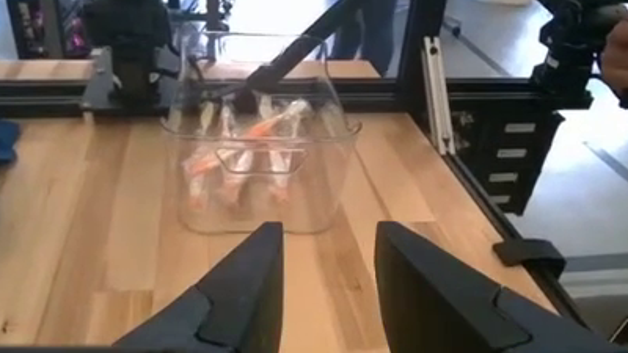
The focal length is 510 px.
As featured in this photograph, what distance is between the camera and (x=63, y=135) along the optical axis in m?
0.578

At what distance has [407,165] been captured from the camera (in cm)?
59.0

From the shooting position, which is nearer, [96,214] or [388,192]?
[96,214]

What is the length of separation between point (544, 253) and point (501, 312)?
44.0 cm

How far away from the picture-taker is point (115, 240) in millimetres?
440

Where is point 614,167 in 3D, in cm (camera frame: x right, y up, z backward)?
(135.0, 4.4, -233.3)

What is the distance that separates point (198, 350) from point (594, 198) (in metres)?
2.340

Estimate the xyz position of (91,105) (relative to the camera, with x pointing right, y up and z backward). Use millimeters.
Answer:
(-270, 86, -601)

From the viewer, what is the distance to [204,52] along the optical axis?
24.89 inches

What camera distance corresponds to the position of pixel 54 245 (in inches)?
16.89

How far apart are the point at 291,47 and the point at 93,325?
0.393m

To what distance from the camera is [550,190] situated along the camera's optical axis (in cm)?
212.6

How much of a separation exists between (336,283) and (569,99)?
51.2 centimetres

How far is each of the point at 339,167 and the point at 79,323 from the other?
236 millimetres

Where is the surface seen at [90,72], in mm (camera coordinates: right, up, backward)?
(-330, 153, -727)

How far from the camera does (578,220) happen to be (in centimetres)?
196.5

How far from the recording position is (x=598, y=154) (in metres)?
2.421

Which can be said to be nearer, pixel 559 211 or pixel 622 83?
pixel 622 83

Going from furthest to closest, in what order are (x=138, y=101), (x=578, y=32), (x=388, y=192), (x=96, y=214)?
(x=578, y=32)
(x=138, y=101)
(x=388, y=192)
(x=96, y=214)

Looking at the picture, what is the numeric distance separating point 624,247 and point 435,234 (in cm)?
169.4

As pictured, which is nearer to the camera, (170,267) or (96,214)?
(170,267)

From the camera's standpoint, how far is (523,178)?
792 mm

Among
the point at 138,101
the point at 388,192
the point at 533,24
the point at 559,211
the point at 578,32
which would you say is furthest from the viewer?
the point at 533,24
